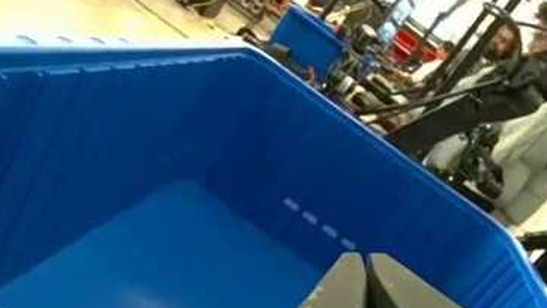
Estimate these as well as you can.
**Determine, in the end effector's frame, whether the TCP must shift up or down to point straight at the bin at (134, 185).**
down

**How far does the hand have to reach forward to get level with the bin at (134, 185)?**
37.8 centimetres

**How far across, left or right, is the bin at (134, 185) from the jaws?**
21.3 centimetres to the left

